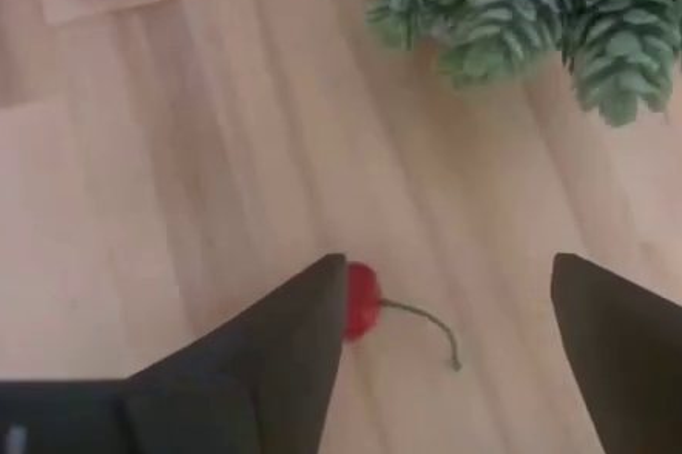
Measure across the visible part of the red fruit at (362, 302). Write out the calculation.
Actual size ~ 2.4 cm
Edge pixels: (361, 338), (365, 265)
Apparent size = sqrt((365 - 361)**2 + (338 - 265)**2) = 73 px
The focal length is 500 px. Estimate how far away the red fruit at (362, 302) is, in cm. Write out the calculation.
Distance from the camera = focal length * actual size / apparent size = 500 * 2.4 / 73 = 16.4 cm
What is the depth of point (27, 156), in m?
0.165
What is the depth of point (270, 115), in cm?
18.0
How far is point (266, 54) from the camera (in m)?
0.183
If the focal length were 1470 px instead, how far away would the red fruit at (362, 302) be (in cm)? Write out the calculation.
Distance from the camera = focal length * actual size / apparent size = 1470 * 2.4 / 73 = 48.3 cm
